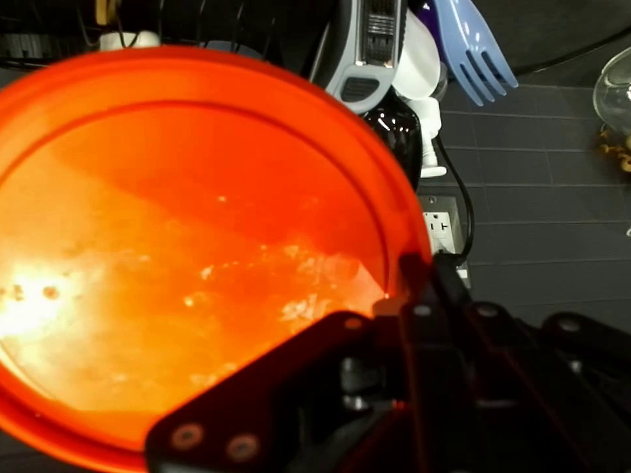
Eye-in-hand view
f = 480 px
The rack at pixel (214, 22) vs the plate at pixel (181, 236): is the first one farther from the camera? Yes.
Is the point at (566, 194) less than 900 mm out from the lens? Yes.
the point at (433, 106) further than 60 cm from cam No.
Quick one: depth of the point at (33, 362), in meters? About 0.17 m.
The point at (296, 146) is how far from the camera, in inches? About 6 in.
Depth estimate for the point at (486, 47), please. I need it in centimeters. About 23 cm.
